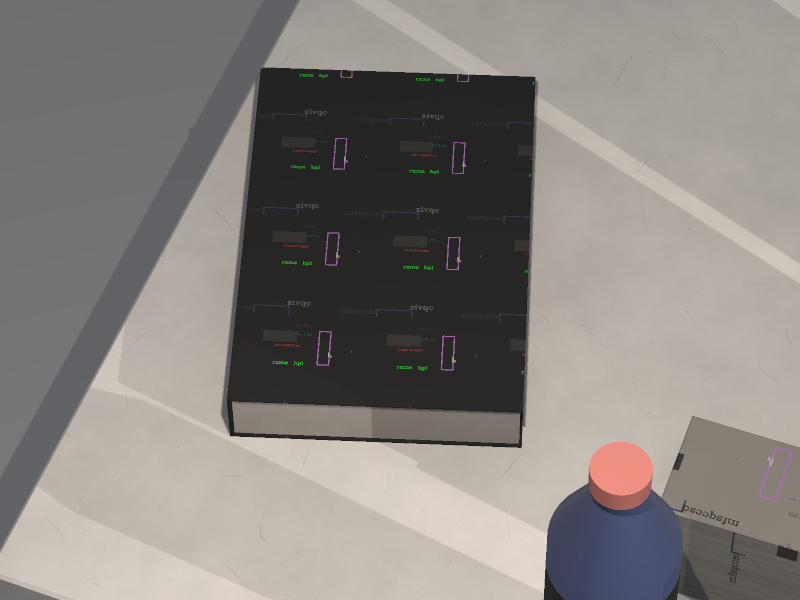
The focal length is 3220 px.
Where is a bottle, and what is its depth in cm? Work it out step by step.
Position in the image: (614, 534)
Endpoints: (550, 521), (678, 521)
Size in pixels = 678 − 550 = 128 px
Physical size ≈ 6.2 cm
Depth = focal length × physical size ÷ size in pixels = 3220 × 6.2 ÷ 128 = 156.0 cm
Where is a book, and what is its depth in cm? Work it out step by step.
Position in the image: (385, 259)
Endpoints: (242, 251), (528, 262)
Size in pixels = √((528 − 242)² + (262 − 251)²) = 286 px
Physical size ≈ 16.0 cm
Depth = focal length × physical size ÷ size in pixels = 3220 × 16.0 ÷ 286 = 180.1 cm
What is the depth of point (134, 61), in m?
2.933
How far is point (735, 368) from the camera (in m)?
1.798
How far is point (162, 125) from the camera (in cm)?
288.9
